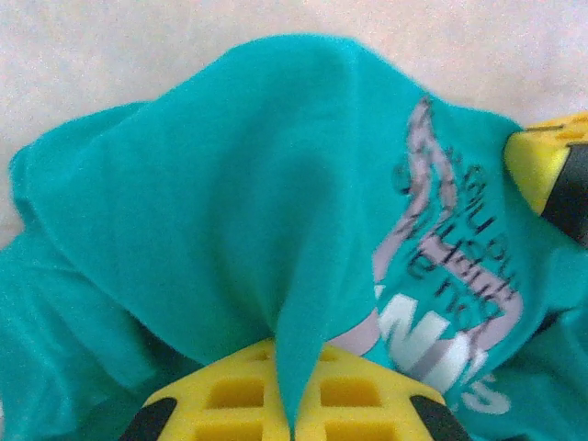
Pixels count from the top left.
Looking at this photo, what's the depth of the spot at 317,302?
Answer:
7.8 cm.
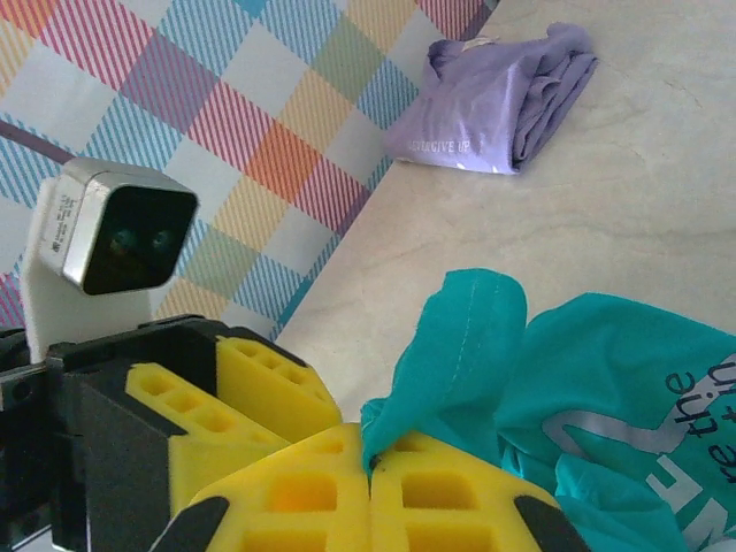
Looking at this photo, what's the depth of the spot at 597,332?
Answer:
27.8 cm.
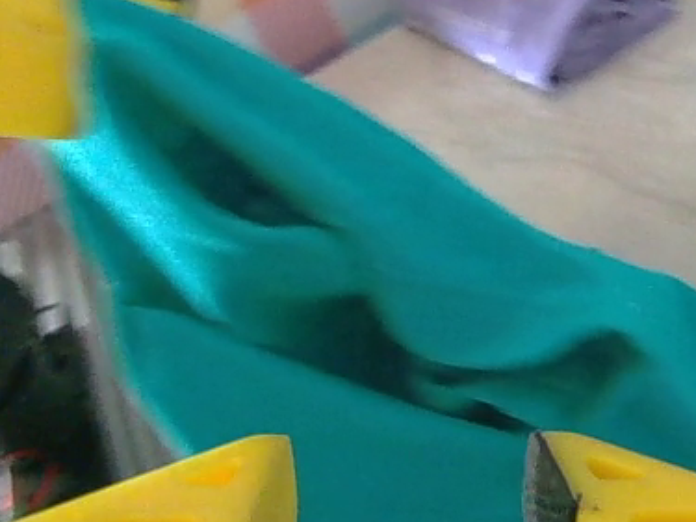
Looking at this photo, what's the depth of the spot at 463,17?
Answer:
64.5 cm.
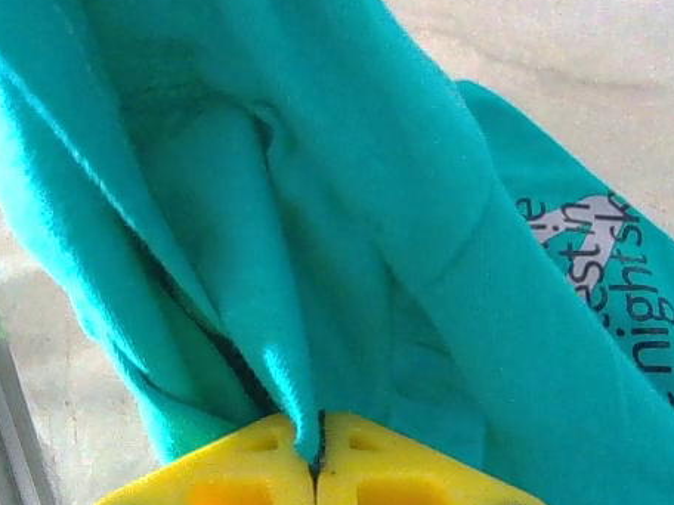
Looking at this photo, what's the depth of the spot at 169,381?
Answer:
9.0 cm.
